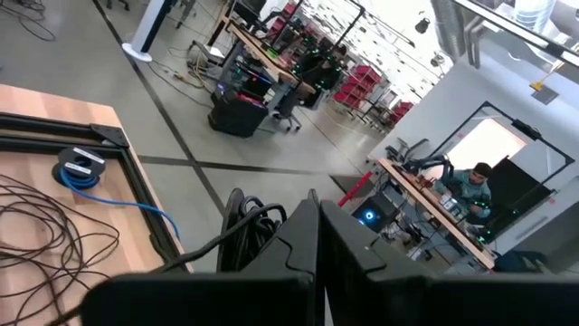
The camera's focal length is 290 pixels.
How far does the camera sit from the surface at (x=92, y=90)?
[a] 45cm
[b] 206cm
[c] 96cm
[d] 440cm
b
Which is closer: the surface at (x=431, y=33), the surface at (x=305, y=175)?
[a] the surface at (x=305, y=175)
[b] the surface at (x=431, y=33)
a
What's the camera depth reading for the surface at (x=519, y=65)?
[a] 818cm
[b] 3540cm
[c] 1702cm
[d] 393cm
d
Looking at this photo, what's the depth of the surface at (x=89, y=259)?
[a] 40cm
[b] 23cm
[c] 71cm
a
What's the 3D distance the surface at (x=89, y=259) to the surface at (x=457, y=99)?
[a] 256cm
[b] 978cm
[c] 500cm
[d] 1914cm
c
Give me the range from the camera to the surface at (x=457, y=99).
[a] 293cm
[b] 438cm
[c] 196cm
b
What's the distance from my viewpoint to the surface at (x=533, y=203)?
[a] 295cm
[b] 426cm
a
